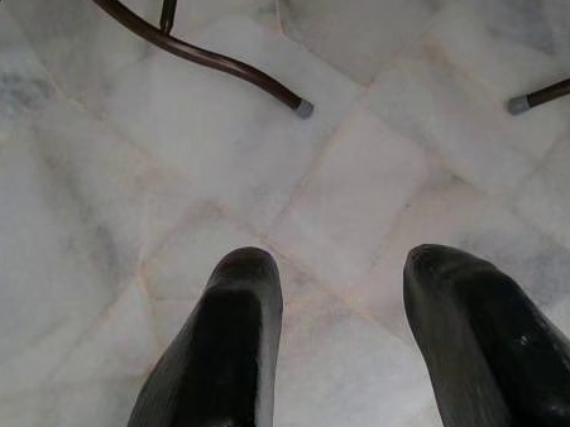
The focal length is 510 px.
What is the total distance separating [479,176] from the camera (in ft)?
2.53

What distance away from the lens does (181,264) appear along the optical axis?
0.73 meters

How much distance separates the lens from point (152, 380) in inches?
2.58

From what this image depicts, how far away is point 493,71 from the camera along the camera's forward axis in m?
0.85

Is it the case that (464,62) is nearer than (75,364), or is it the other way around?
(75,364)

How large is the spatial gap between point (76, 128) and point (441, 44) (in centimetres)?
61.6

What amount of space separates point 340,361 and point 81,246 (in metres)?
0.41

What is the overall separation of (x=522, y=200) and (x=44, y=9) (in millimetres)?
854

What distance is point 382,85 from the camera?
0.84 m

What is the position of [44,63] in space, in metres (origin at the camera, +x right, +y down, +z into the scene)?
(-0.404, -0.251, 0.864)

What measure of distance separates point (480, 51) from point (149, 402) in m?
0.92

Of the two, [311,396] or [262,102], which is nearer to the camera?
[311,396]

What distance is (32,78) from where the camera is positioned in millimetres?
855

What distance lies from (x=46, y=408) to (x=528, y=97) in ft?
2.72

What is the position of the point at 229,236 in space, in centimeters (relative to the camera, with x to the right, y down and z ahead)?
(-8.2, 3.5, 74.4)

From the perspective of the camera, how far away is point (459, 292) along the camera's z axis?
74 millimetres

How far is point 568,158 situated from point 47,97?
834 mm

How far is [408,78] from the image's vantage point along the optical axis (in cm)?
84.0

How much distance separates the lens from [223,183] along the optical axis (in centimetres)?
77.4

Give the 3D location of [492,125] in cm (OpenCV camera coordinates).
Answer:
(32.8, -13.8, 80.8)

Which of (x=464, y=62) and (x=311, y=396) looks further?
(x=464, y=62)
